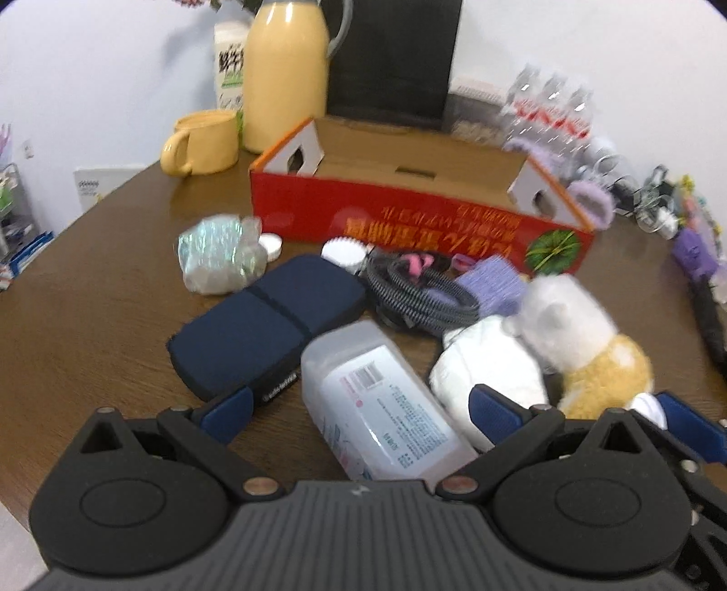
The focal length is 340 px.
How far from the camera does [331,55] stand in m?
0.41

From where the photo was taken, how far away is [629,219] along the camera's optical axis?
0.54 m

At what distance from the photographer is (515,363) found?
0.678ft

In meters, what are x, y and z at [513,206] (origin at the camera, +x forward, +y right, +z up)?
(0.443, 0.219, 0.140)

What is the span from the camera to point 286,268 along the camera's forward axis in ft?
0.80

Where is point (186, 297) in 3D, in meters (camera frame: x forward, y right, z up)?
(0.248, -0.141, 0.005)

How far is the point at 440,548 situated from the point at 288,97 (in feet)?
1.76

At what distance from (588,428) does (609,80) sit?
0.80 metres

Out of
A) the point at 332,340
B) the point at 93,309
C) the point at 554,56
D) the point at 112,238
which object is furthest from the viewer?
the point at 554,56

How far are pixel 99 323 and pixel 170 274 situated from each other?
7.9 cm

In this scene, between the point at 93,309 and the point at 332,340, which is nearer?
the point at 332,340

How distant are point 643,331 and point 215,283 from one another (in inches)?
16.66

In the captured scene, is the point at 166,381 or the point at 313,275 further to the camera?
the point at 313,275

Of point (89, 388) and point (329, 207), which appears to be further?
point (329, 207)

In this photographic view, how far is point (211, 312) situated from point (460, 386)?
0.537ft

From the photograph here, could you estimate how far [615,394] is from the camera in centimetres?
15.3

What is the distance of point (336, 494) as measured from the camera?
0.183ft

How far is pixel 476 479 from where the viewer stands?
0.202ft

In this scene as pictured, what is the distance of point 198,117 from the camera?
0.42 m

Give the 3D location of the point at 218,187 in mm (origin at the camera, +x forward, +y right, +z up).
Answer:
(393, -185, 150)

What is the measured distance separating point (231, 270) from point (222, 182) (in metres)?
0.25

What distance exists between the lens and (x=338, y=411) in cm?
13.2

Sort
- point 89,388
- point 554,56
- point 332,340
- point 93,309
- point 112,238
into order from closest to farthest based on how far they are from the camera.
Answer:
1. point 332,340
2. point 89,388
3. point 93,309
4. point 112,238
5. point 554,56
